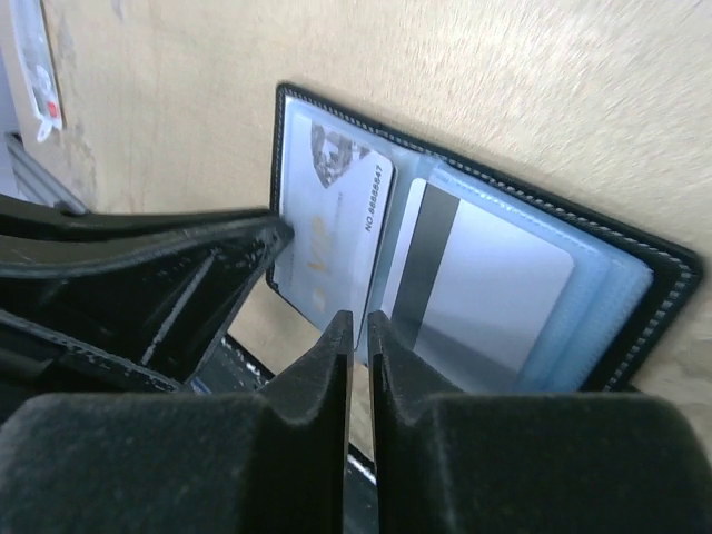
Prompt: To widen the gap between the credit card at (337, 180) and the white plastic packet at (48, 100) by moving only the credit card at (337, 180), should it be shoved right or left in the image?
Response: right

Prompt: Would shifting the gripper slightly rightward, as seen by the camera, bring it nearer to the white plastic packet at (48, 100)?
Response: no

